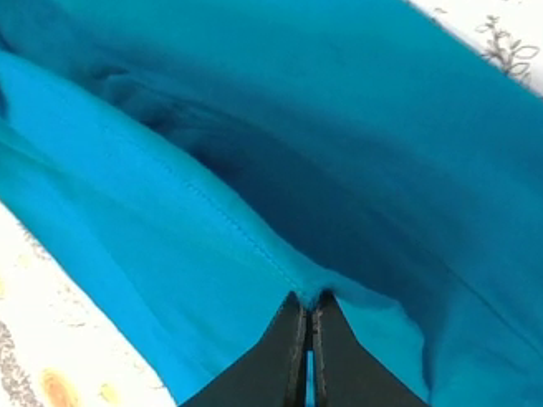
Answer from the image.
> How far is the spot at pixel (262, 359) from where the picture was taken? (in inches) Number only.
4.0
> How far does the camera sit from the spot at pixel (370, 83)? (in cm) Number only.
20.5
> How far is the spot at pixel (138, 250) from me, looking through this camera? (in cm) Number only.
29.2
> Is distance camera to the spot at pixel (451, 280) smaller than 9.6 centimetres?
no
